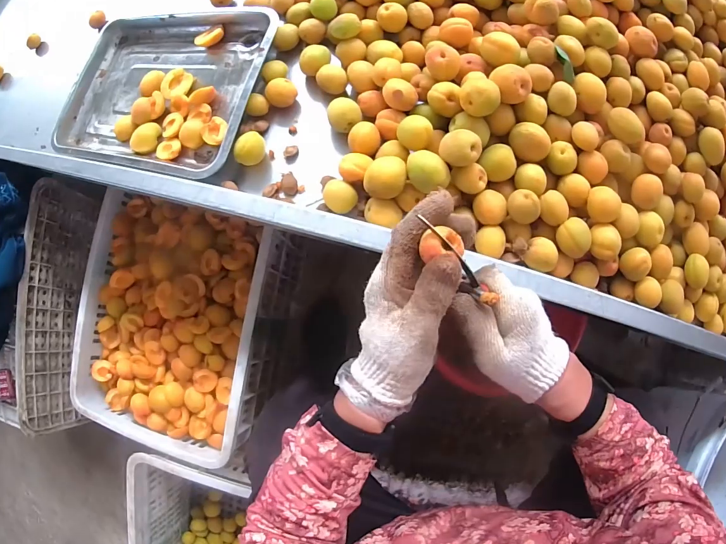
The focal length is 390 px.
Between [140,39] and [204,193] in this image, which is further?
[140,39]

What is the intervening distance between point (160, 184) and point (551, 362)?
445 mm

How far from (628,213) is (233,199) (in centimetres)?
44.1

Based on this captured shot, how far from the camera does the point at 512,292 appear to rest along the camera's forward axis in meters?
0.283

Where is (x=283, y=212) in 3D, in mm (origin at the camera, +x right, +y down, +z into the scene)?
(-82, -61, 392)

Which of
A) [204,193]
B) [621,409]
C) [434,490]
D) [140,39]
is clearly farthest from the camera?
[434,490]

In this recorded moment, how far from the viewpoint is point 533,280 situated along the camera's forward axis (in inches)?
14.52

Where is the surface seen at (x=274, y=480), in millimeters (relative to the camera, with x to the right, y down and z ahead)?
(-75, 188, 305)

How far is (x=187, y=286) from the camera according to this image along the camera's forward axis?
0.580 meters

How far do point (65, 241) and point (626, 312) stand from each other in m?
0.946

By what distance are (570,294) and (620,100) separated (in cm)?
25.1

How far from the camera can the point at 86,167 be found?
1.354 feet

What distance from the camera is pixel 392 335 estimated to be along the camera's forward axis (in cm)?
27.1

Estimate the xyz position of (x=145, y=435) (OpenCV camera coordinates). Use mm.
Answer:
(-364, 283, 545)

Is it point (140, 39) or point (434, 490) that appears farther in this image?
point (434, 490)

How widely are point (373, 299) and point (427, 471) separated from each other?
22.70 inches

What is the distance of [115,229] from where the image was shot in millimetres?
611

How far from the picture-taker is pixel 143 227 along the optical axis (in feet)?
2.186

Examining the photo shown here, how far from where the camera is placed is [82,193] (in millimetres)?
663

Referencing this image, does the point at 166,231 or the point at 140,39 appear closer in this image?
the point at 140,39

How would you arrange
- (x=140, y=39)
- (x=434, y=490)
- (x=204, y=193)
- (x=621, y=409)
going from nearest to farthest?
(x=621, y=409) → (x=204, y=193) → (x=140, y=39) → (x=434, y=490)

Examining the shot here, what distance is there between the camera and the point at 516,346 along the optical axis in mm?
277

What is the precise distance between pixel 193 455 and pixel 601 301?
60.1cm
